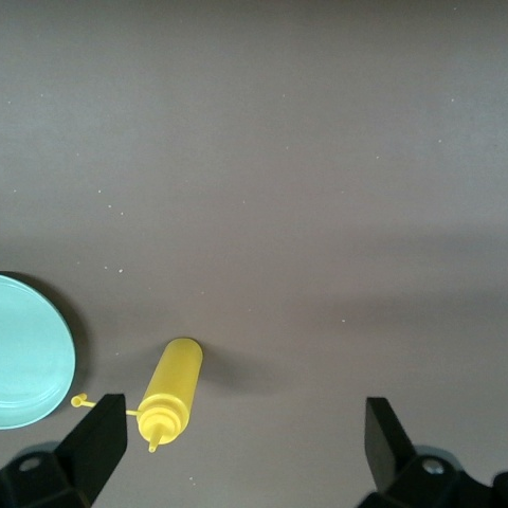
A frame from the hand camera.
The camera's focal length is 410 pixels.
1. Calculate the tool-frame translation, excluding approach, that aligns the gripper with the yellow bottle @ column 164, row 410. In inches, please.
3.4 in left; 4.0 in down
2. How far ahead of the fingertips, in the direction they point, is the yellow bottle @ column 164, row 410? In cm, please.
~19.0 cm
